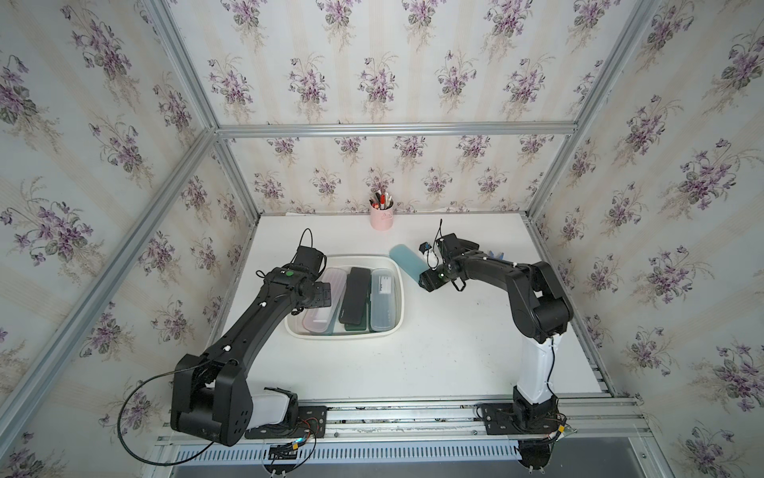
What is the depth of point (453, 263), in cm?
77.6
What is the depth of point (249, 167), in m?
1.08
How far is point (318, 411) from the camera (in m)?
0.76
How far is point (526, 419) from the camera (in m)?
0.67
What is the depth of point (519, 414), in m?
0.66
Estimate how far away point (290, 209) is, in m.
1.24
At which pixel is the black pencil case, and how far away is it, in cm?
(356, 287), 95.5 cm
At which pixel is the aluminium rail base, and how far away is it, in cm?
(360, 432), 73.4 cm
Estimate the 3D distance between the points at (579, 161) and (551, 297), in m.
0.68
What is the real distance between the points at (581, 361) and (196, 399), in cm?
97.7
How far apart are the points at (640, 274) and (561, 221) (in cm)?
36.9
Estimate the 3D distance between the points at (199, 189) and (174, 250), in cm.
21.8
